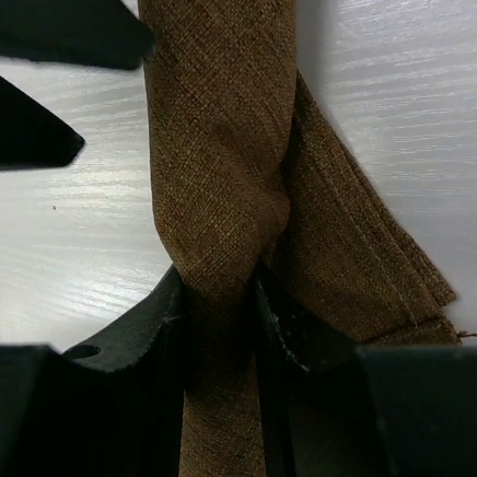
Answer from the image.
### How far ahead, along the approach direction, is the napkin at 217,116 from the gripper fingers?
1.3 centimeters

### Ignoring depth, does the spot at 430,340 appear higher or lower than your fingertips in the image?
lower

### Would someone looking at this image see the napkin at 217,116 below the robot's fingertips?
no

